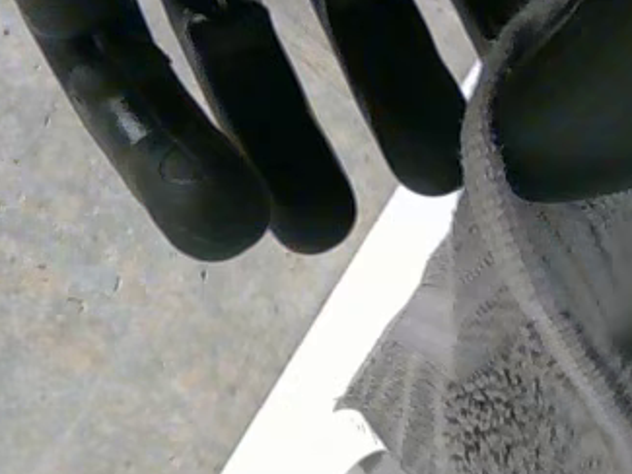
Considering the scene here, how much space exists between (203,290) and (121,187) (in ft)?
0.335

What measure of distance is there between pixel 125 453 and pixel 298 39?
366mm

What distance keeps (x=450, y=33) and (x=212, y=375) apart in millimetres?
372

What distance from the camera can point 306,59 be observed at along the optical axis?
2.182 ft

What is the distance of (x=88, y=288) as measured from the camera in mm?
612

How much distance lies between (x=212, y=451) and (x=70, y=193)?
0.762 feet

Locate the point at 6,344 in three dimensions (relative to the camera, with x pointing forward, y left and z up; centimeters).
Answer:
(59.6, 22.5, -8.0)

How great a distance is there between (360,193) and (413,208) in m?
0.060

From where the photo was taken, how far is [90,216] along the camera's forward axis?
0.614 metres

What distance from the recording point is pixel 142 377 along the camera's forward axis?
621 millimetres

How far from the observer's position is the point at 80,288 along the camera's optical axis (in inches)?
24.04

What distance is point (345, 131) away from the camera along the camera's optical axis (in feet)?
2.204

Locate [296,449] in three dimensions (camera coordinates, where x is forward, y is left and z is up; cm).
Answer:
(54.7, 1.3, -15.2)

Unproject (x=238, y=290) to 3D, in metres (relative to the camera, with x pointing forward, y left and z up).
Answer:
(0.643, 0.062, -0.044)

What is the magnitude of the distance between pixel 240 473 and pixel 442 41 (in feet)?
1.365

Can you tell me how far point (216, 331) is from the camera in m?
0.638

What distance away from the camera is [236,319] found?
64.2 cm

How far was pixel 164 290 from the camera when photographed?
62.7 centimetres
